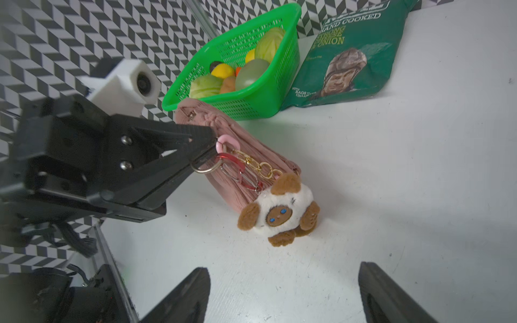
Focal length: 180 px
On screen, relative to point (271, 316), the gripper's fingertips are higher.
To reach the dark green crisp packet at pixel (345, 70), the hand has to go right.
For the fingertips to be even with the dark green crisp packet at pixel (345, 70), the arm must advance 27.7 cm.
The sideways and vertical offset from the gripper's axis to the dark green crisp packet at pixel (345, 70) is 12.0 cm right and 9.0 cm up.
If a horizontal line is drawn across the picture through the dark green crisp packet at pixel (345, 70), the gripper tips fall below it.
